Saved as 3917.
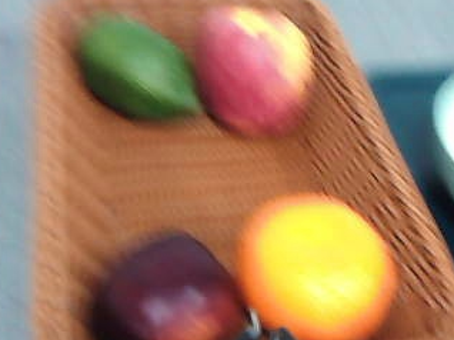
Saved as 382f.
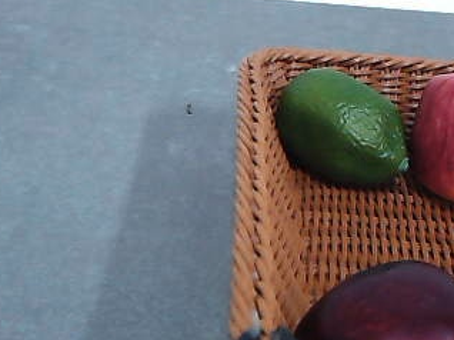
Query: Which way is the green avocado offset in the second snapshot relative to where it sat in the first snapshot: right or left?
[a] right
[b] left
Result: a
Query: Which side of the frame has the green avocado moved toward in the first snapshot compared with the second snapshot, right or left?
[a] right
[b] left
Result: b
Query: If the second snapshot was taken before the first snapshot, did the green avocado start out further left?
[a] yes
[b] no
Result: b
